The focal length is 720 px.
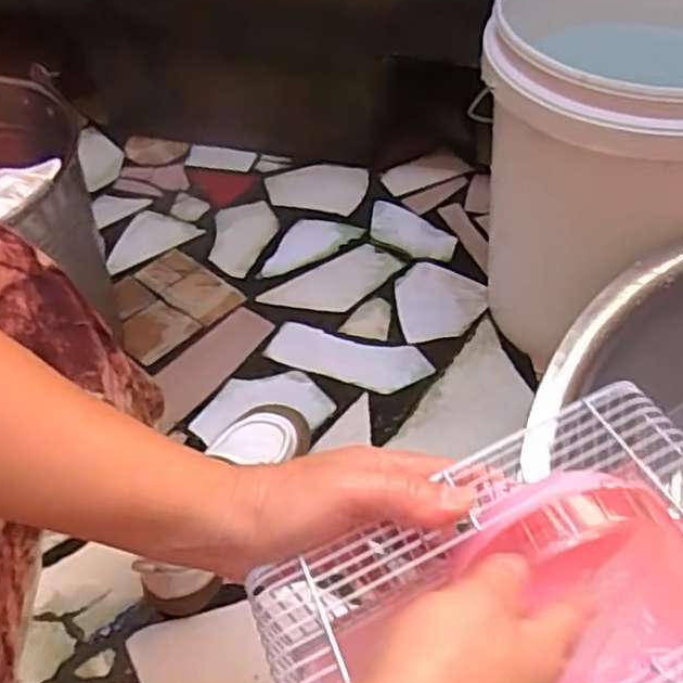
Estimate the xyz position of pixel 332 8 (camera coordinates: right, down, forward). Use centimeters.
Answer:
(-0.9, -43.6, 97.7)

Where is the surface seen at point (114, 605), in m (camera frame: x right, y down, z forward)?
(-0.219, 0.258, 0.711)

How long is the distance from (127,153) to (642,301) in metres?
0.924

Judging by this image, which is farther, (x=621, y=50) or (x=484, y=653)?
(x=621, y=50)

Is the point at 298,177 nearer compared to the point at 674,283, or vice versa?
the point at 674,283

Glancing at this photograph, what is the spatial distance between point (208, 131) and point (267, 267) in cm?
35.7

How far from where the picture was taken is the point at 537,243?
2.742ft

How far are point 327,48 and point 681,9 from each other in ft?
1.538

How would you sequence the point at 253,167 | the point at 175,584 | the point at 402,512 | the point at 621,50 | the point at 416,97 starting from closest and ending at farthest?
the point at 402,512
the point at 175,584
the point at 621,50
the point at 416,97
the point at 253,167

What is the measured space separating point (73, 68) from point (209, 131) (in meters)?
0.238

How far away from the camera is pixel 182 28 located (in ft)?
3.589

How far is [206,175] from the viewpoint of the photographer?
1206 millimetres

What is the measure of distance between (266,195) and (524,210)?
18.07 inches

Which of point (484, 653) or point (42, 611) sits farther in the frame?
point (42, 611)

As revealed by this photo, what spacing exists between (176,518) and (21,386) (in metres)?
0.086

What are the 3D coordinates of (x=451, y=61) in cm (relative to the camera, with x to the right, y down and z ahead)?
(15.1, -37.8, 98.8)

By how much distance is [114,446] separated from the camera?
32.8 centimetres

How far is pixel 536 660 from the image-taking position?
0.240 metres

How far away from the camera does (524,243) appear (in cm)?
86.5

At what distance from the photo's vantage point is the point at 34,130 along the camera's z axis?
85.3 centimetres

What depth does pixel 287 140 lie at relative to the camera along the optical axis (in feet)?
4.009

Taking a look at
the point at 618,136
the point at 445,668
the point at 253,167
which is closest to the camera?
the point at 445,668

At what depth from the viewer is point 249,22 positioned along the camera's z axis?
1037 mm
